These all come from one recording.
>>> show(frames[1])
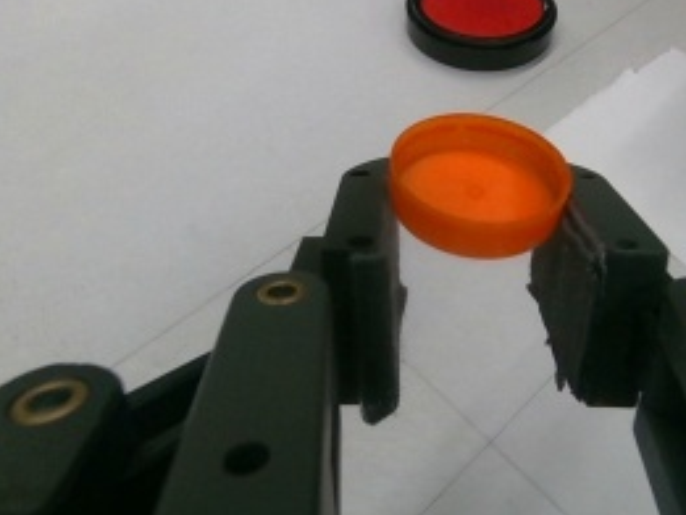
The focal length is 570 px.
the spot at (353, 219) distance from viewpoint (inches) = 4
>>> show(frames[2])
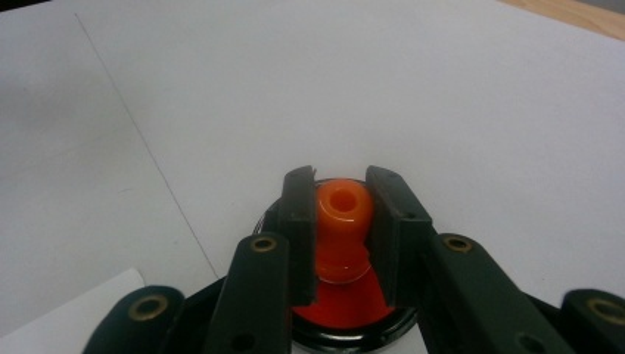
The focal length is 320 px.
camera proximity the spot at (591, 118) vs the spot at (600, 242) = spot at (600, 242)
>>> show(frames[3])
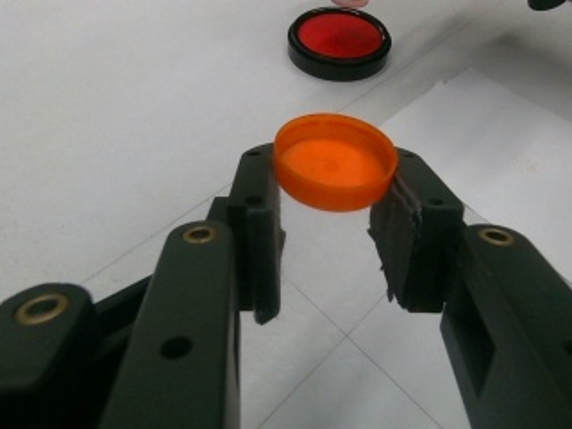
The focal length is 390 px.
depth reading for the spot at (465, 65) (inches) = 10
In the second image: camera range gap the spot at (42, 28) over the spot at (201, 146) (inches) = 4
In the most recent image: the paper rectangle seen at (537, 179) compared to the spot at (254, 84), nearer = paper rectangle seen at (537, 179)
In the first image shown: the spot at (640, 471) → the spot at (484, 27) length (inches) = 7
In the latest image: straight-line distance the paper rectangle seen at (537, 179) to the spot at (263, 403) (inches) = 7
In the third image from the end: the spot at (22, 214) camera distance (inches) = 9
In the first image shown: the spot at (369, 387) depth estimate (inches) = 3
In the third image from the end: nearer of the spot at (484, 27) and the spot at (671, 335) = spot at (671, 335)
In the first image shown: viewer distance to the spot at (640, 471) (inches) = 6
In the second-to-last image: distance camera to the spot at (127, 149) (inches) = 7
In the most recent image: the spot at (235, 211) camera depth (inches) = 3
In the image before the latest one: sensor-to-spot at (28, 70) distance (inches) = 9
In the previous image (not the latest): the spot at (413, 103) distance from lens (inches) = 7
